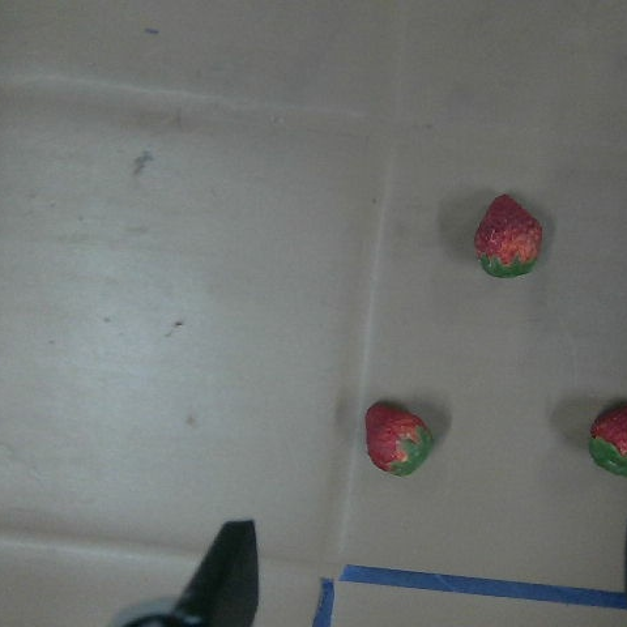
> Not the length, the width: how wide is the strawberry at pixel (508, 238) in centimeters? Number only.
3.0
